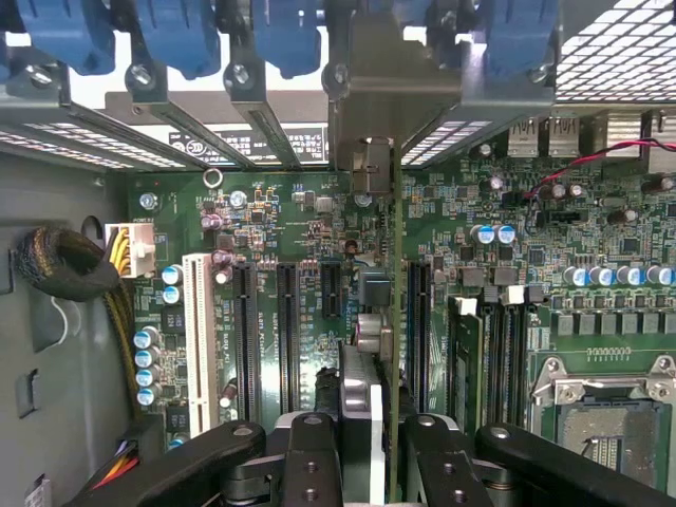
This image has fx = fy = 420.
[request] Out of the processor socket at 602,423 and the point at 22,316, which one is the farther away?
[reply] The processor socket at 602,423
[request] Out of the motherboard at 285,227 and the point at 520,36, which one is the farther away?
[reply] The motherboard at 285,227
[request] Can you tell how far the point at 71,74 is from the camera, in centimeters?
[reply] 8.4 cm
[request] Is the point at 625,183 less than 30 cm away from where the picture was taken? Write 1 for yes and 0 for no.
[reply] 1
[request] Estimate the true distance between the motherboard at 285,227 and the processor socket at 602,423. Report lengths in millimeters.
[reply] 183 mm
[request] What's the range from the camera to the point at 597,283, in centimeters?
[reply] 19.3 cm
